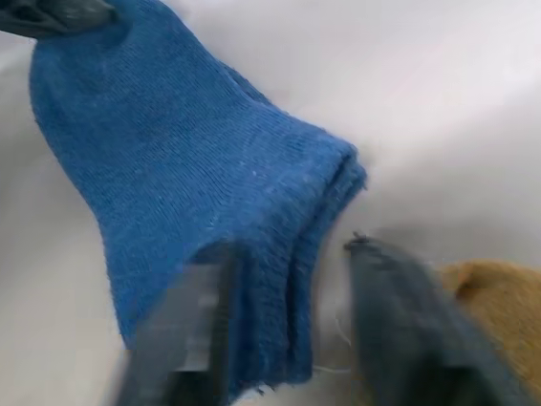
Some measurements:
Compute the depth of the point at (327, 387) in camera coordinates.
101 millimeters

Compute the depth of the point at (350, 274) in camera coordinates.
90 millimeters

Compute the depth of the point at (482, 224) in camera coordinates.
115 millimeters

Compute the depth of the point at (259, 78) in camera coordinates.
170 millimeters

